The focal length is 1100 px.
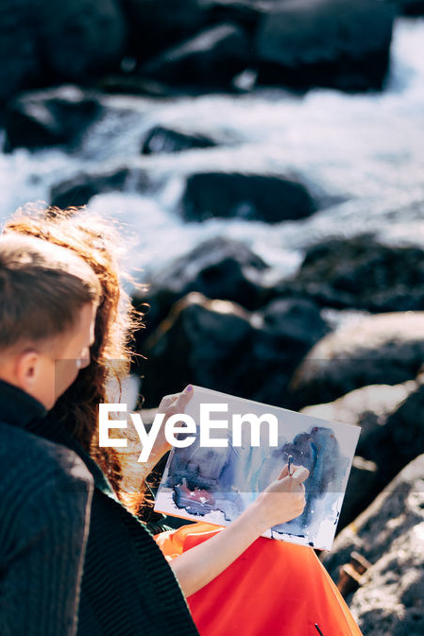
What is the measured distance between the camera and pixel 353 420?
5.28m

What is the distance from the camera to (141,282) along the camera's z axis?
8585mm

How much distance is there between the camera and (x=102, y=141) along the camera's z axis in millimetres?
12259

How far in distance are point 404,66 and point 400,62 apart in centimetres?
13

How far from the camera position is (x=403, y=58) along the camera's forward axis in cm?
1516

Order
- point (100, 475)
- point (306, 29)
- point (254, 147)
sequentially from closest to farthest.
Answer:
1. point (100, 475)
2. point (254, 147)
3. point (306, 29)

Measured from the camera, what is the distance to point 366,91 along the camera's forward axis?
14.3 meters

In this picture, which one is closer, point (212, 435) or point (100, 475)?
point (100, 475)

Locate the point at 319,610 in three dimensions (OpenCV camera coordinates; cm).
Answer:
(28, 74, 277)

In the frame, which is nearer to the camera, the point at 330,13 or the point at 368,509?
the point at 368,509

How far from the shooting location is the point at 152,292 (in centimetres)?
812

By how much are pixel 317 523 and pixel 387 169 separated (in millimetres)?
9332

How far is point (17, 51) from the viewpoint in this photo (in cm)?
1361

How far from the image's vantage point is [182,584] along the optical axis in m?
2.62

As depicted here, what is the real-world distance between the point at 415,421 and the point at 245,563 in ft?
8.65

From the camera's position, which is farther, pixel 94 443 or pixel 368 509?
pixel 368 509

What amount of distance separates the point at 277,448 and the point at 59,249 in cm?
100

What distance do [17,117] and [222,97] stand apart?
272 cm

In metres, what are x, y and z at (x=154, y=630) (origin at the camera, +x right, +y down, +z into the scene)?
(-0.13, 0.69, 2.39)

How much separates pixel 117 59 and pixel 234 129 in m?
2.79

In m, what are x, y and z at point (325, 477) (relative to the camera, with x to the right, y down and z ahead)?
(0.29, 0.40, 2.76)

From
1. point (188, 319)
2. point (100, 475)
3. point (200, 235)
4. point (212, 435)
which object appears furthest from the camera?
point (200, 235)

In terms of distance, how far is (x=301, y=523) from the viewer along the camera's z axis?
2.74 m
